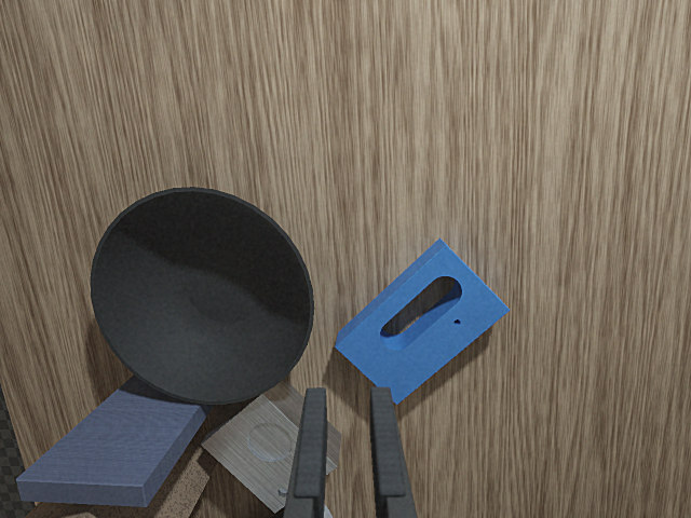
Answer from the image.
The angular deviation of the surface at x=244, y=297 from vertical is 90°.
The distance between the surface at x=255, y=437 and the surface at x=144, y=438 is 0.089 meters.
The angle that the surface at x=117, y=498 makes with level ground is 0°.
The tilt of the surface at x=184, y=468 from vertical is 0°.
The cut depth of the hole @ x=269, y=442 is 0.003 meters.
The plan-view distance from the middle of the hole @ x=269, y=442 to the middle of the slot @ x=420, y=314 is 0.163 meters.
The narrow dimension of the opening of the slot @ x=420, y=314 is 0.025 meters.
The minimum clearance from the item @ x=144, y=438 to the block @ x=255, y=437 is 0.015 meters.
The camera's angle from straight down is 14°.
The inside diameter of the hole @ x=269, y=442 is 0.037 meters.
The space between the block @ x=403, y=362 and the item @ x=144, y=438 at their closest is 0.113 meters.
